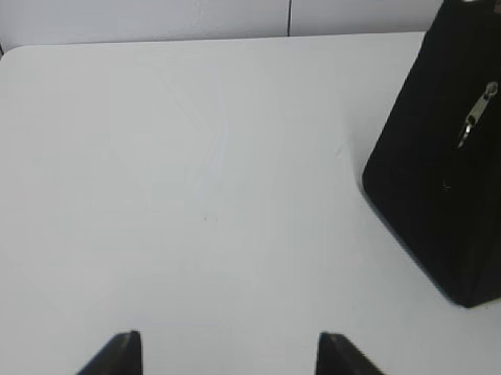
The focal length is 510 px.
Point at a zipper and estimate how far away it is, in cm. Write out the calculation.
Pixel: (491, 93)
Opposite edges: (459, 140), (496, 83)
Span in the image = √((496 − 459)² + (140 − 83)²) = 68 px
True span ≈ 4.4 cm
Depth = focal length × true span / span in the image = 510 × 4.4 / 68 = 33.0 cm
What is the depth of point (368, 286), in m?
0.411
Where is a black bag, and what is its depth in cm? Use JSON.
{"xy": [458, 174], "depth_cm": 35.5}
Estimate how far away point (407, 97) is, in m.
0.382
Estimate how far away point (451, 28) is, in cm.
32.6
